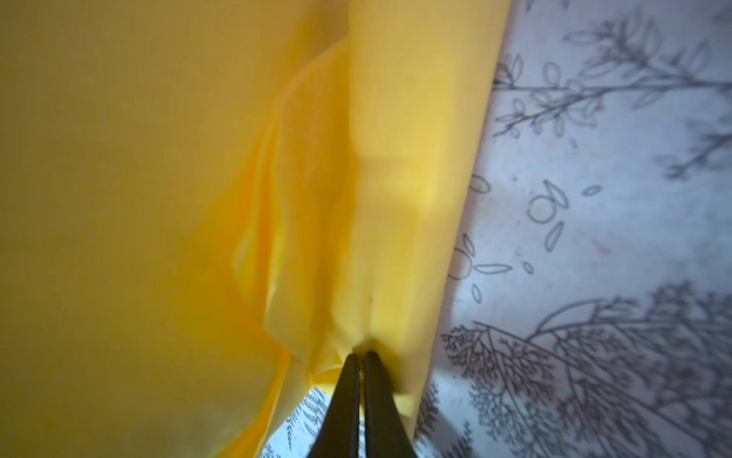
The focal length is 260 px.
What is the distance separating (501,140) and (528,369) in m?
0.056

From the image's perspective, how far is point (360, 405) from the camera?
84 millimetres

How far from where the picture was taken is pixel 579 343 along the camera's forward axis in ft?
0.196

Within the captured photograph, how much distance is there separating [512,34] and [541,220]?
0.141 feet

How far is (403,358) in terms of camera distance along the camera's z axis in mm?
83

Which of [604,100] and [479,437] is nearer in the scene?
[604,100]

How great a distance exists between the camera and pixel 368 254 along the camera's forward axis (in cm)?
8.5

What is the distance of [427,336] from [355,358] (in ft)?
0.089

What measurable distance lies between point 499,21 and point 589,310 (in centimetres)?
6.7

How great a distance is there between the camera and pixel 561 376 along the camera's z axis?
0.205ft

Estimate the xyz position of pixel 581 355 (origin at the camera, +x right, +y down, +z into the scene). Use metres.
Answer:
(0.051, 0.029, 0.060)

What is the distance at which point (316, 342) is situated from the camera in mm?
106

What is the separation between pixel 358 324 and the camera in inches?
3.59

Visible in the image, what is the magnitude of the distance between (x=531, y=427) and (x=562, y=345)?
0.024 m

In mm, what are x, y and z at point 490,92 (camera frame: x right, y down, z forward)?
(33, -32, 67)

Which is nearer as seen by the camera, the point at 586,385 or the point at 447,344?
the point at 586,385

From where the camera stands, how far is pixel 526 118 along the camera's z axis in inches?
2.46

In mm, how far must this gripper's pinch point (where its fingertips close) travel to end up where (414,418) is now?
23

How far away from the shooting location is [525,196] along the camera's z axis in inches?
2.52

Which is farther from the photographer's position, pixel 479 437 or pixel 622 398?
pixel 479 437

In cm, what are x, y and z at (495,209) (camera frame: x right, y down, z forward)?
(3.6, -0.3, 6.8)

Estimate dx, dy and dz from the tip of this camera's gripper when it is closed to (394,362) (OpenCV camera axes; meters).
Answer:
(0.012, -0.007, -0.010)

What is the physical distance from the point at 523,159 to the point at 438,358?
6.1 cm
